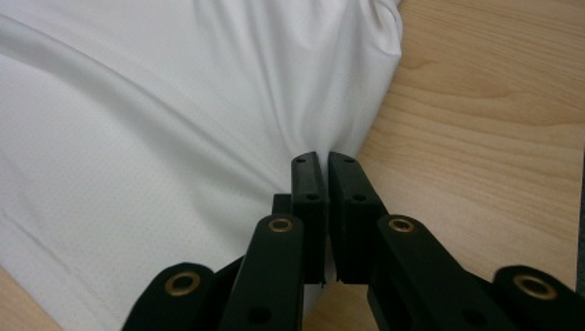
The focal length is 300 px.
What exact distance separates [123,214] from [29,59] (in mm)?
134

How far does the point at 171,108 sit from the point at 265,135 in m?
0.056

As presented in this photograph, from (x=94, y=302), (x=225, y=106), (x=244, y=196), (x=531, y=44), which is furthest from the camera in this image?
(x=531, y=44)

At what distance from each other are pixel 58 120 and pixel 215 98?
0.292ft

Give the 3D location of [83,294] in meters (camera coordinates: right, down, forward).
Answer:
(-0.077, 0.048, 0.110)

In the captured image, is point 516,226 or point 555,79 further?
point 555,79

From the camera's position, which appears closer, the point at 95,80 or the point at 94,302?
the point at 94,302

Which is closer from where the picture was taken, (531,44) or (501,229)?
(501,229)

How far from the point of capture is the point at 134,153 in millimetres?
156

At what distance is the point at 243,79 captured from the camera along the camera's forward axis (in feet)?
0.574

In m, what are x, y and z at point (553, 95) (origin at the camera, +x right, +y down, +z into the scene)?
(0.159, -0.042, 0.181)

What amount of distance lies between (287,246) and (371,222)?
0.025 m

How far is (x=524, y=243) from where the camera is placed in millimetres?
142

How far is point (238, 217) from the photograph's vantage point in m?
0.131

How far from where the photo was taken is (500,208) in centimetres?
14.9

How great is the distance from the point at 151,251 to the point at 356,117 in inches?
4.49

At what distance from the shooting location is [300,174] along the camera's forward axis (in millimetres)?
93

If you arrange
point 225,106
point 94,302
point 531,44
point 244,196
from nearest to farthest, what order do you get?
point 94,302 < point 244,196 < point 225,106 < point 531,44

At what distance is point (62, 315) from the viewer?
10.6cm

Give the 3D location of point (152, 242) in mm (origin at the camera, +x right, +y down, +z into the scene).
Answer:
(-58, 32, 125)

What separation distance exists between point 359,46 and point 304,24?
38mm

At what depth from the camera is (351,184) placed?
0.086 metres

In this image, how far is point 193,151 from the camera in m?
0.154
